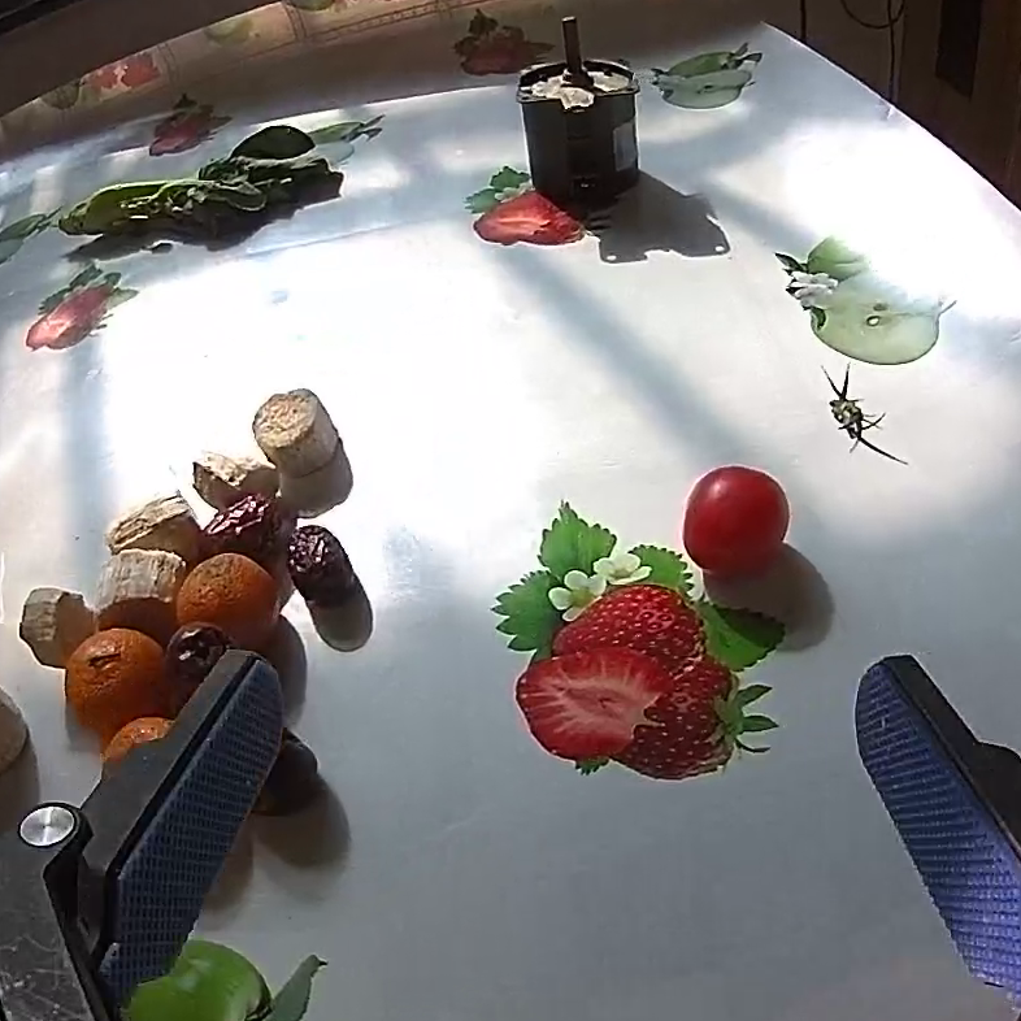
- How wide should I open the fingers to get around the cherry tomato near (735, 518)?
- 3.0 cm.
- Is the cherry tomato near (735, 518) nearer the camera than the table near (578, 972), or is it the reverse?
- The table.
